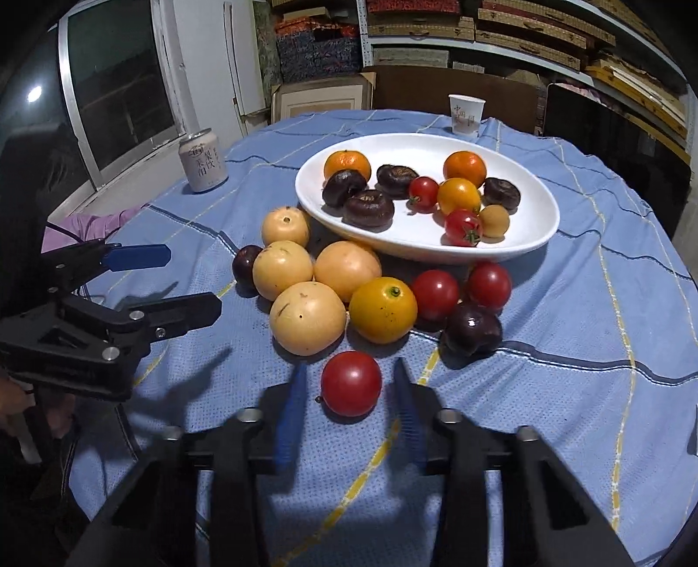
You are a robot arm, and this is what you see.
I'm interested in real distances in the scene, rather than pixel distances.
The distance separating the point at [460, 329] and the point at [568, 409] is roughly 8.6 cm.
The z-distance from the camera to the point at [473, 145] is 28.3 cm.
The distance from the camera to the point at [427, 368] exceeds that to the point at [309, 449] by 2.7 cm.
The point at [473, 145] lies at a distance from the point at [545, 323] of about 25.8 cm.
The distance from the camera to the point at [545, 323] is 14.5 cm.
